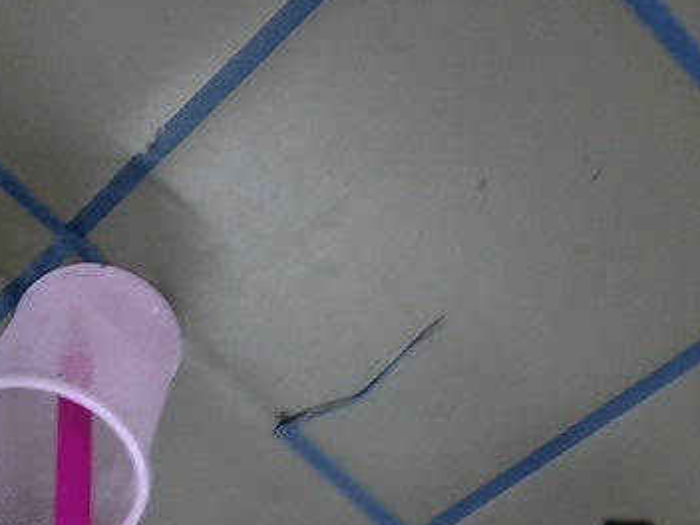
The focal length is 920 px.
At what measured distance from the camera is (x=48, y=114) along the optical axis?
0.39 m

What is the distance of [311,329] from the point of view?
44.2 cm

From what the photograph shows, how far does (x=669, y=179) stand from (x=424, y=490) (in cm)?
19.6

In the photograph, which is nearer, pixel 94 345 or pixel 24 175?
pixel 94 345

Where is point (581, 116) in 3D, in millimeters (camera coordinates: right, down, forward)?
(95, -61, 394)

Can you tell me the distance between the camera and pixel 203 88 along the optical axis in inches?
15.22

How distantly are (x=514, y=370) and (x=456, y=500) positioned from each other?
0.271 ft

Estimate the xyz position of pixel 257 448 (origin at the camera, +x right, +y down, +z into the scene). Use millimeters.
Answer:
(-47, 95, 475)

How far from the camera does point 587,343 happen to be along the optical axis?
17.50 inches

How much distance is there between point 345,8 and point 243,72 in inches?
1.95

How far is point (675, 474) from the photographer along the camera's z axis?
479mm

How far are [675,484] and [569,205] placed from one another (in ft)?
0.54

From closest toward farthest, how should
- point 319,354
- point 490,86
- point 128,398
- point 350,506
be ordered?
point 128,398
point 490,86
point 319,354
point 350,506

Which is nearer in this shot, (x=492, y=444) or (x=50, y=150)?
(x=50, y=150)

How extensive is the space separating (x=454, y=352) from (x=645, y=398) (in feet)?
0.30

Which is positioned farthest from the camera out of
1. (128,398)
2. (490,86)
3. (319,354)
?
(319,354)

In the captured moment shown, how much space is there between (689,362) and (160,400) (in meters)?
0.24

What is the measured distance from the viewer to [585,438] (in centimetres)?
47.0

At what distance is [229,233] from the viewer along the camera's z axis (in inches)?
16.48

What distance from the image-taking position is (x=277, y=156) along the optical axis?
0.40 meters

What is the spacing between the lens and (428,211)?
1.357 feet

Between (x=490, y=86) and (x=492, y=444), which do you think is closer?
(x=490, y=86)

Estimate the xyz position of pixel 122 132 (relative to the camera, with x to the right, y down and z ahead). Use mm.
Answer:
(-99, -57, 395)
